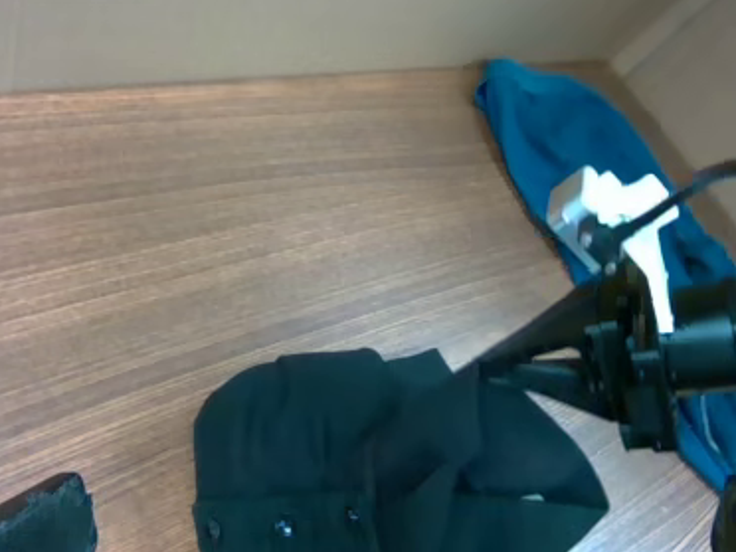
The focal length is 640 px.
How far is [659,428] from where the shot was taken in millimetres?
298

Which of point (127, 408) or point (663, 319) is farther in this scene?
point (127, 408)

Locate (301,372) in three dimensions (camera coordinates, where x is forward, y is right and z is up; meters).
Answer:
(0.404, -0.041, -0.060)

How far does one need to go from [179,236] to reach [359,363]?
15.3cm

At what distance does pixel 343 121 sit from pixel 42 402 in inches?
13.56

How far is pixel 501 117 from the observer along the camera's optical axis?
2.192ft

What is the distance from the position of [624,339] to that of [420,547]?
0.503 feet

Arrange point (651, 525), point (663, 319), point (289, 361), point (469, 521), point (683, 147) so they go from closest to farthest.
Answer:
point (663, 319) → point (469, 521) → point (289, 361) → point (651, 525) → point (683, 147)

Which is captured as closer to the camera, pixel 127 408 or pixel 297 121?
pixel 127 408

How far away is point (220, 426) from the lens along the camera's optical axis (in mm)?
371

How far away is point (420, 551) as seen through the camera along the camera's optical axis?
0.340 metres

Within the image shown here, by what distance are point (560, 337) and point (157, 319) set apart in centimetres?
24.8

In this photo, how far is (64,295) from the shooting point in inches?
15.65

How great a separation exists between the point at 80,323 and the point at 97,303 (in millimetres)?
17

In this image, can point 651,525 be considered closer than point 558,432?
No

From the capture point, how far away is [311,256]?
1.612ft

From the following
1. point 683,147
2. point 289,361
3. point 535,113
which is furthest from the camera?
point 683,147

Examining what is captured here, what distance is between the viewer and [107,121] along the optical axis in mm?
475

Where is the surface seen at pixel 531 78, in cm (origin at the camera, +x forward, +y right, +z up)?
(73.6, 19.0, 23.0)

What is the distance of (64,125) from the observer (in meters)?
0.458

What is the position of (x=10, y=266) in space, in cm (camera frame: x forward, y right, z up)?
(39.3, -21.1, 0.6)

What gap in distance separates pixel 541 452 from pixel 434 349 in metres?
0.129

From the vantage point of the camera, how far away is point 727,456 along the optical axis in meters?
0.552
